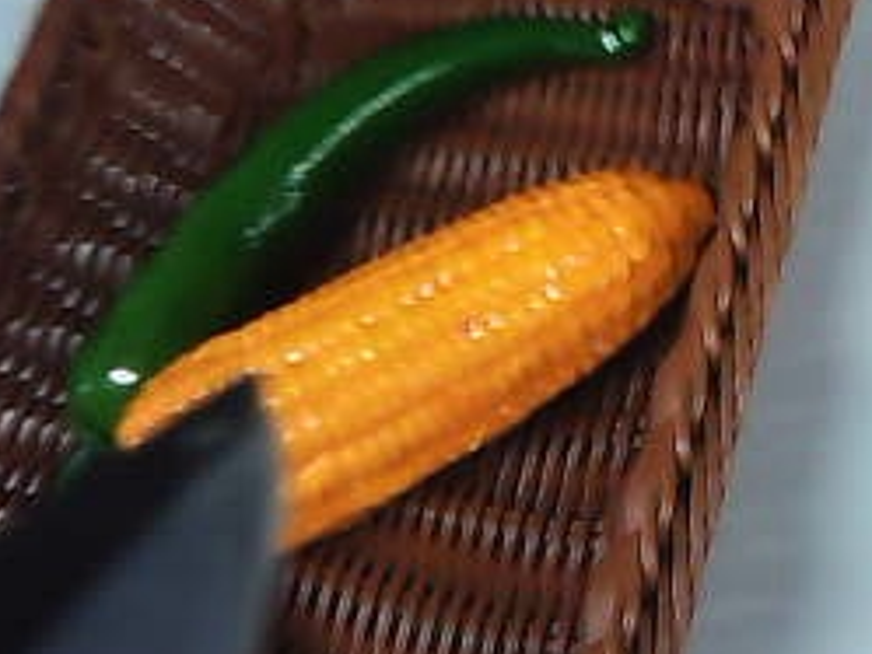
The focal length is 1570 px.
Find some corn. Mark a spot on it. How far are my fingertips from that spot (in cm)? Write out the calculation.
Where the fingertips would meet: pixel (642, 489), depth ≈ 12.3 cm
Corn: pixel (397, 368), depth ≈ 32.5 cm
Ahead = object depth − fingertip depth = 32.5 − 12.3 = 20.2 cm
Right of the fingertips ≈ -4.9 cm
Down from the fingertips ≈ 2.4 cm
Distance = √(ahead² + right² + down²) = √(20.2² + (-4.9)² + 2.4²) = 20.9 cm
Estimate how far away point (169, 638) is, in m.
0.102
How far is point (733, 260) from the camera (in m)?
0.305
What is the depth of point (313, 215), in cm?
37.7
